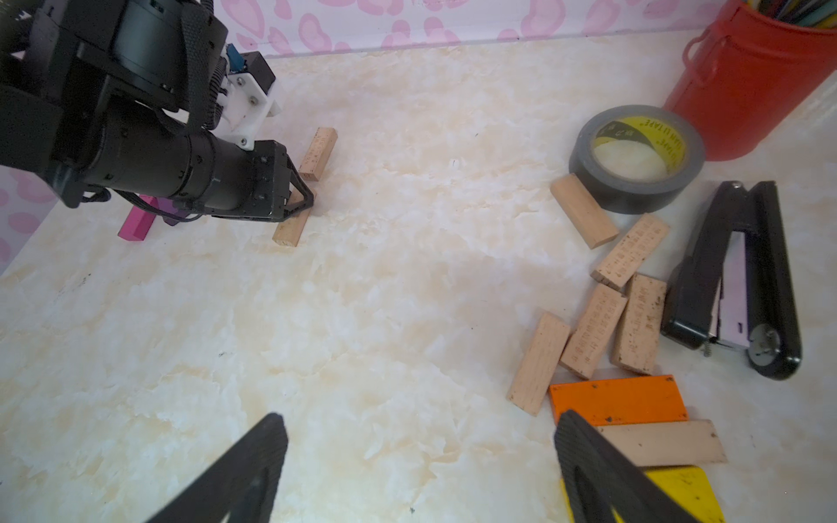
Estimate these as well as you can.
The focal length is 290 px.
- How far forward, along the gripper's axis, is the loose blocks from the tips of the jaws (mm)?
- 135 mm.
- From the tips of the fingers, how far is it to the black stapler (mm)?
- 291 mm.
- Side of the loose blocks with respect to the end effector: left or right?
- Right.
